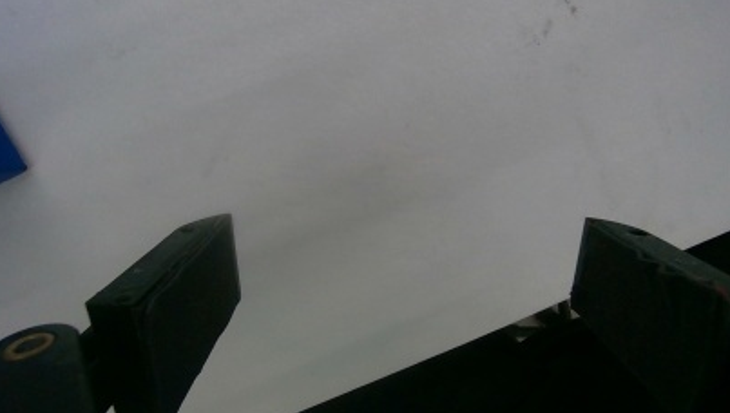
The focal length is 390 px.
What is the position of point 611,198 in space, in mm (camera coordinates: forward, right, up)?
(178, 112, 4)

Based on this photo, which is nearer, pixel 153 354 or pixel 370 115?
pixel 153 354

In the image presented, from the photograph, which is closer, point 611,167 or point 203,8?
point 203,8

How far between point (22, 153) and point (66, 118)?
22mm

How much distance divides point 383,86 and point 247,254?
0.090 m

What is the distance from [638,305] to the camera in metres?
0.072

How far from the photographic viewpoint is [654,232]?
0.182 metres

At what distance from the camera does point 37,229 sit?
0.157 meters

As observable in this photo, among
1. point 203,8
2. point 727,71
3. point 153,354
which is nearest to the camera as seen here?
point 153,354

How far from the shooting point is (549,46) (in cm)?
16.4

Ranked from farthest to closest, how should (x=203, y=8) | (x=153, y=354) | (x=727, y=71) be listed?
(x=727, y=71) → (x=203, y=8) → (x=153, y=354)

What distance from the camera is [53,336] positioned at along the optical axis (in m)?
0.061

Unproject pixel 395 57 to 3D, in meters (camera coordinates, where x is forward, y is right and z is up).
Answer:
(0.159, 0.012, 0.061)

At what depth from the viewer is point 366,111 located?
0.162 m

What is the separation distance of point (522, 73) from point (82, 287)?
0.672ft

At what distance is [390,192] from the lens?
6.61 inches

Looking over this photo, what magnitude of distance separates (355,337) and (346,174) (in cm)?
7.4

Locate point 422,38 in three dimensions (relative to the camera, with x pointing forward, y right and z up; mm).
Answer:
(159, 23, 68)

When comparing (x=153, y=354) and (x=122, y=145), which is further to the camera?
(x=122, y=145)

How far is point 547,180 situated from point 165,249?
15.5cm

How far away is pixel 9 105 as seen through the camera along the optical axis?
5.85 inches

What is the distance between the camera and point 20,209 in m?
0.155

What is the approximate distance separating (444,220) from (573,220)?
6.0 centimetres
